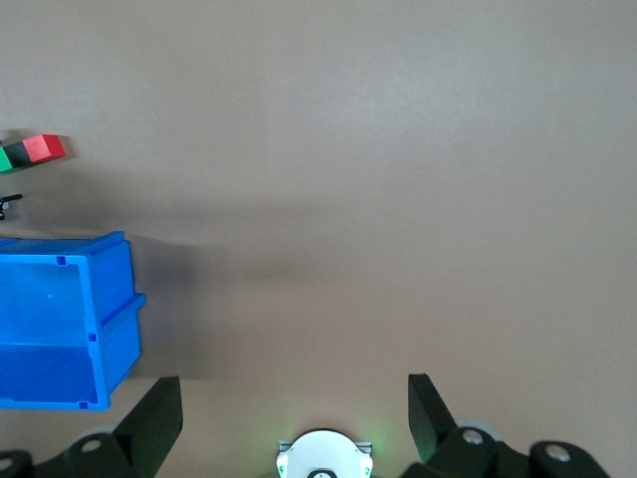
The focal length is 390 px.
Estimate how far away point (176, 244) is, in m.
0.67
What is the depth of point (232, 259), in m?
0.67
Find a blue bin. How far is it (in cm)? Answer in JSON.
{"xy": [70, 301], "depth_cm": 69.8}
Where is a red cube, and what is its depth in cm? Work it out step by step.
Location: (43, 146)
Edges: (41, 134), (47, 160)
Apparent span = sqrt((47 - 41)^2 + (160 - 134)^2) = 27 px
Actual span ≈ 4.0 cm
Depth = focal length * actual span / apparent span = 390 * 4.0 / 27 = 57.8 cm
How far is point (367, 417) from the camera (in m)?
0.73
